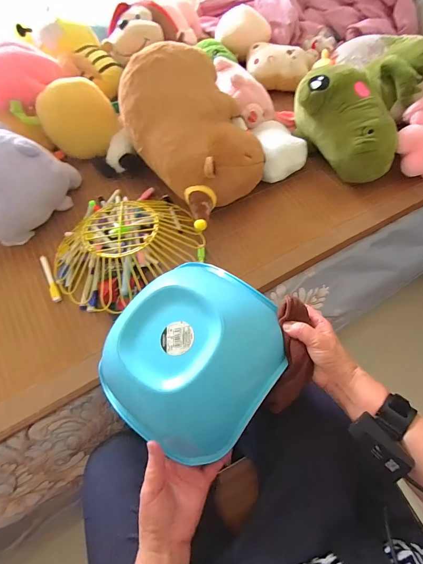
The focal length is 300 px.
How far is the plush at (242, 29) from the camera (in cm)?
88.3
